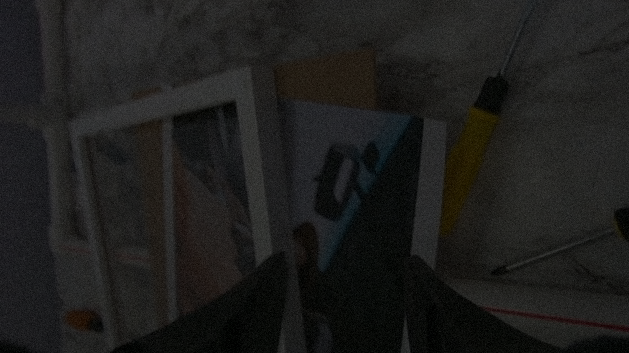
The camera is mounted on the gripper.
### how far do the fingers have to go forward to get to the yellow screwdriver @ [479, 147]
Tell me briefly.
About 108mm along the axis.

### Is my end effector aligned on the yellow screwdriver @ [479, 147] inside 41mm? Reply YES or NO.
NO

